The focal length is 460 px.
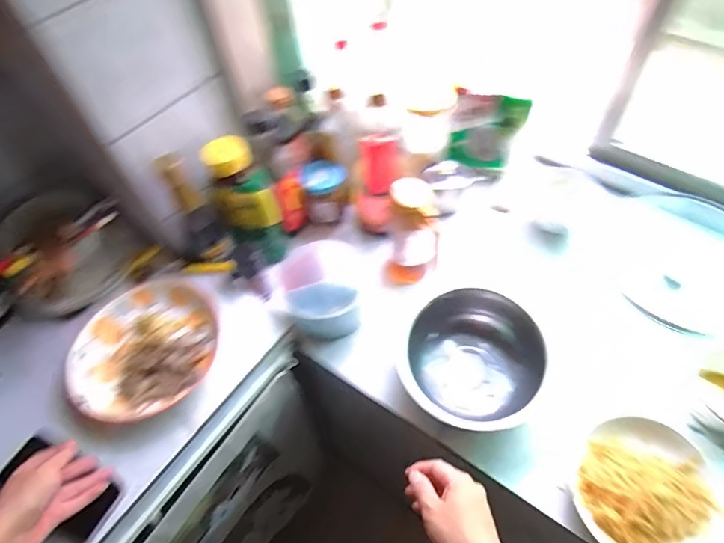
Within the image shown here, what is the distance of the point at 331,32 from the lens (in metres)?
0.736

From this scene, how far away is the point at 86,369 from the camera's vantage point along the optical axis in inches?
25.38

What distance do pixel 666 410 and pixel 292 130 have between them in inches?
27.88

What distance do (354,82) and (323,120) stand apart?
0.287 feet

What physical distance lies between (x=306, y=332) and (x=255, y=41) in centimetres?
44.1

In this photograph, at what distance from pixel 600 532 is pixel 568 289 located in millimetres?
387

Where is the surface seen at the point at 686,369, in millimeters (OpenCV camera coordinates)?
(483, 146, 665)

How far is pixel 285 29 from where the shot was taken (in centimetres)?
70.4

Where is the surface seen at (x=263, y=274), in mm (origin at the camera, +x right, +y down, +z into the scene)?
(-160, 4, 765)

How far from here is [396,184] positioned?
66.6 cm

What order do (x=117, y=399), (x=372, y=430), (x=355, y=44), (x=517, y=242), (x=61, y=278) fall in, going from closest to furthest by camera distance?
1. (x=117, y=399)
2. (x=61, y=278)
3. (x=355, y=44)
4. (x=517, y=242)
5. (x=372, y=430)

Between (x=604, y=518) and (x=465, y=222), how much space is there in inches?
20.22

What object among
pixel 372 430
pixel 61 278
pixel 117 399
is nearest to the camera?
pixel 117 399

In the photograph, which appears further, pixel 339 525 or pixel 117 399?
pixel 339 525

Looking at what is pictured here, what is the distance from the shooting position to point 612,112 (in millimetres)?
776

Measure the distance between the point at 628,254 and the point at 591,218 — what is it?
0.284 feet

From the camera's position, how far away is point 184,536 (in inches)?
26.15

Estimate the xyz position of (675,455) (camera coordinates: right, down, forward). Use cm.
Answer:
(39.7, 23.3, 56.9)

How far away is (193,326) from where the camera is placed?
26.98 inches

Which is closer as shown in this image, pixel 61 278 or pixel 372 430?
pixel 61 278

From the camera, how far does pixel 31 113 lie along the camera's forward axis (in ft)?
2.357

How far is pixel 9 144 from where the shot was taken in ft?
2.539

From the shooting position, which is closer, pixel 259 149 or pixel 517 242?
pixel 259 149
